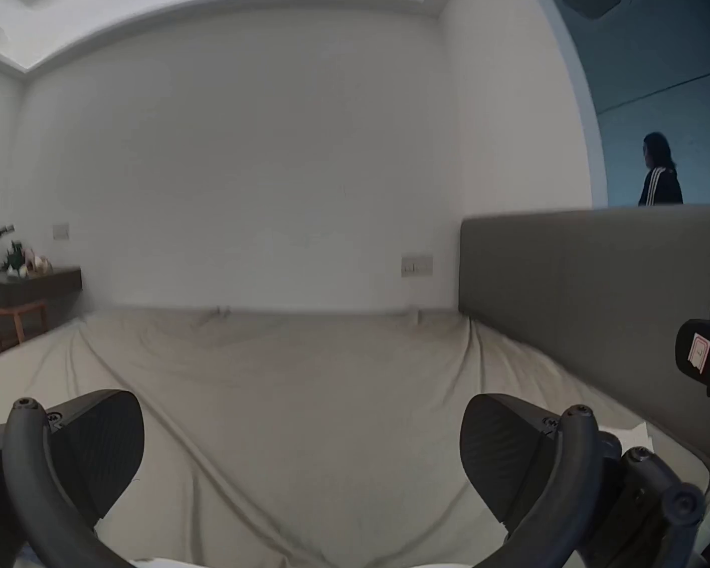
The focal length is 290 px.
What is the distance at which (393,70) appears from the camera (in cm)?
132.7

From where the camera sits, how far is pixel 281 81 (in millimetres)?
1243

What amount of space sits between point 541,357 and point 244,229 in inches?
56.07

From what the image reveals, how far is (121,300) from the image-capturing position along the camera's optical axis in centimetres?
129.8

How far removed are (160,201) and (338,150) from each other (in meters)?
1.01

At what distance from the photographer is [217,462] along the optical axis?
1.390 ft

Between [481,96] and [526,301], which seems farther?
[481,96]

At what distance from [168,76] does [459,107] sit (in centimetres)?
174.0

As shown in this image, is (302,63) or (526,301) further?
(302,63)

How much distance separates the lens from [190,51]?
110.4 centimetres

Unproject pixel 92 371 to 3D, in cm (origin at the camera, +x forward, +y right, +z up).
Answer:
(59.9, -79.4, -30.2)

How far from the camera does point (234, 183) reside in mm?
1301

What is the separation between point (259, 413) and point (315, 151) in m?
1.23

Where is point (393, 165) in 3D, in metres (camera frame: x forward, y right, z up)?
(1.417, 0.220, 0.616)

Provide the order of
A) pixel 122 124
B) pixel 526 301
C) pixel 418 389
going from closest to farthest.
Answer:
pixel 418 389
pixel 526 301
pixel 122 124

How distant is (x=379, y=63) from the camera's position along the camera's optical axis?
1307mm

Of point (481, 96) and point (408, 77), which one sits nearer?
point (481, 96)

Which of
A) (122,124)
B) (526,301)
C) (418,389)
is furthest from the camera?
(122,124)

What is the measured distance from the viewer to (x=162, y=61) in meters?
1.08

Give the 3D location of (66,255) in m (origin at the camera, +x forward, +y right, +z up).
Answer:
(1.174, -1.832, 0.136)

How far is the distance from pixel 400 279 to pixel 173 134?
1.50 meters

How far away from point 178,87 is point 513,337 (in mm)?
2114

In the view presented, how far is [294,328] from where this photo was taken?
121.5 centimetres
